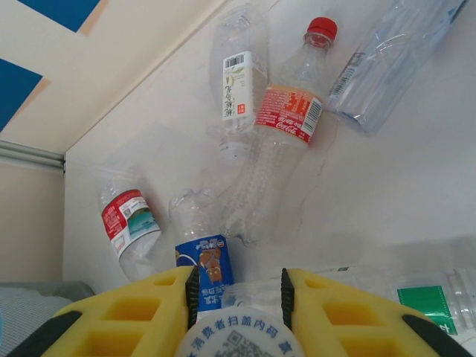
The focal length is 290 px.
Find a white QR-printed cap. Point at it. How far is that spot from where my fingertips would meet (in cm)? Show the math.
Where the fingertips would meet: pixel (240, 283), depth: about 9.4 cm
White QR-printed cap: pixel (232, 331), depth: about 7.2 cm
Ahead = object depth - fingertip depth = 7.2 - 9.4 = -2.2 cm
Right of the fingertips: about -0.2 cm
Down from the fingertips: about 0.4 cm
Total distance = sqrt(ahead^2 + right^2 + down^2) = sqrt((-2.2)^2 + (-0.2)^2 + 0.4^2) = 2.2 cm
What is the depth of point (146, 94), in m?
0.543
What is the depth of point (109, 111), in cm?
64.0
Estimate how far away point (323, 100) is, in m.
0.288
